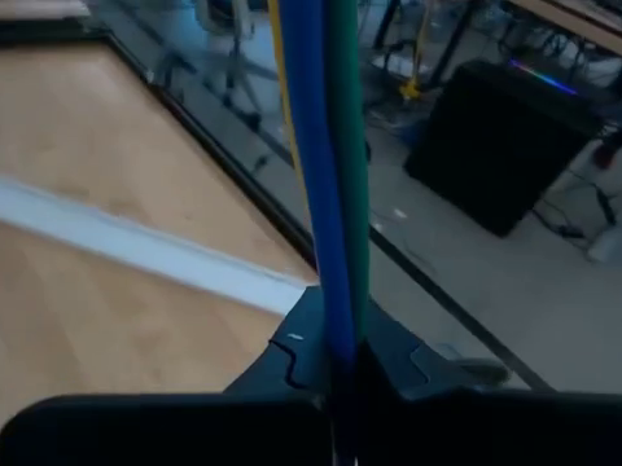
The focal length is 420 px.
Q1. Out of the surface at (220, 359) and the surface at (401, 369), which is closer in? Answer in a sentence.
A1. The nearer to the camera, of the surface at (220, 359) and the surface at (401, 369), is the surface at (401, 369).

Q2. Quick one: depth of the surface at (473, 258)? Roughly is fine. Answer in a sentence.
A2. The surface at (473, 258) appears at a camera distance of 189 cm.

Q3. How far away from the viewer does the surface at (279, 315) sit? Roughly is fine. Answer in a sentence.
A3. The surface at (279, 315) lies at roughly 44 cm from the camera.

